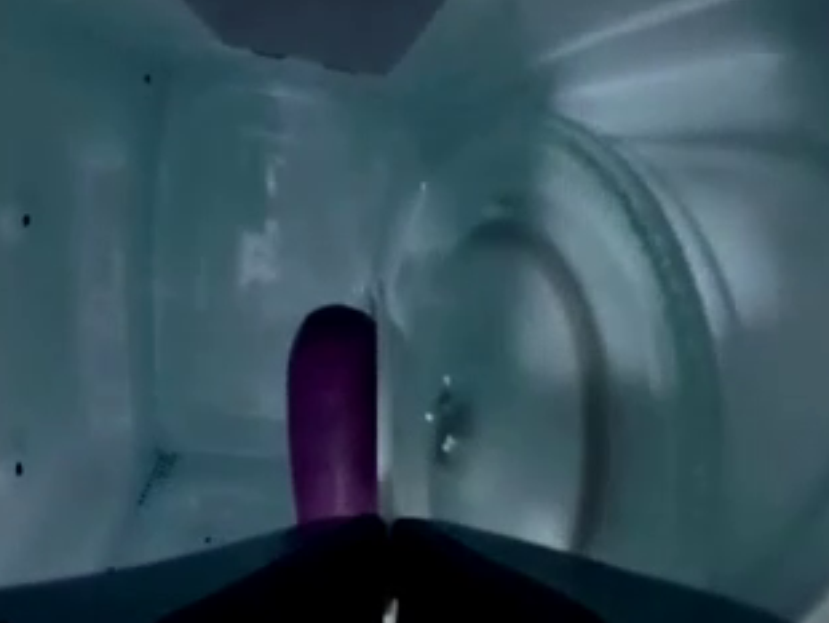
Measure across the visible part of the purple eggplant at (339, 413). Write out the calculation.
Actual size ≈ 3.1 cm
Edge pixels: (289, 415), (375, 413)
Apparent size = √((375 - 289)² + (415 - 413)²) = 86 px
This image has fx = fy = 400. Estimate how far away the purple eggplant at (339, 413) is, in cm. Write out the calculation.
Distance = focal length × actual size / apparent size = 400 × 3.1 / 86 = 14.4 cm
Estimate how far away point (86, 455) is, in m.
0.20
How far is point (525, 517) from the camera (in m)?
0.14
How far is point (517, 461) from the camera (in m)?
0.14
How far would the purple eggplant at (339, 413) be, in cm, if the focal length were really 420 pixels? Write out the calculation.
Distance = focal length × actual size / apparent size = 420 × 3.1 / 86 = 15.1 cm
